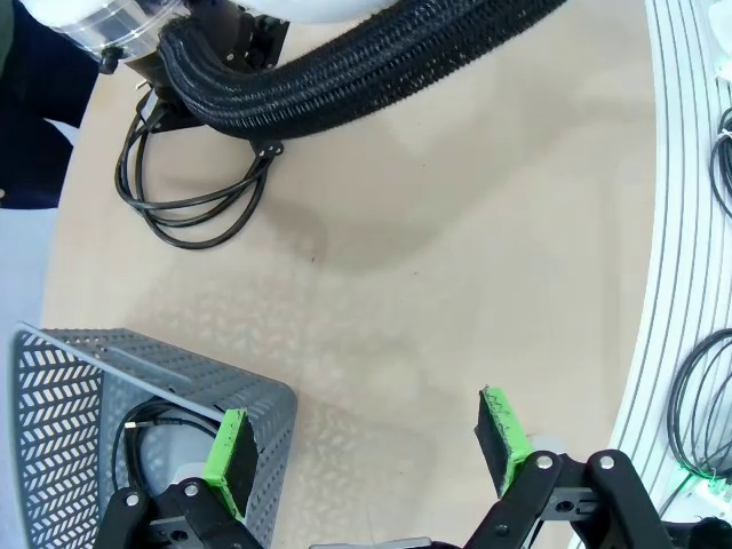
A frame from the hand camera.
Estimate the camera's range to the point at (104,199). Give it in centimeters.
35.9 centimeters
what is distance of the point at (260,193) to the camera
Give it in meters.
0.340 meters
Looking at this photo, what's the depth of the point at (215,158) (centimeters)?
34.8 centimeters
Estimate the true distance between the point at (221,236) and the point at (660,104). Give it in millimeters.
438 millimeters
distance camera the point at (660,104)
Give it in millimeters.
307 millimeters
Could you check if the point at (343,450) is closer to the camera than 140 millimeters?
nope
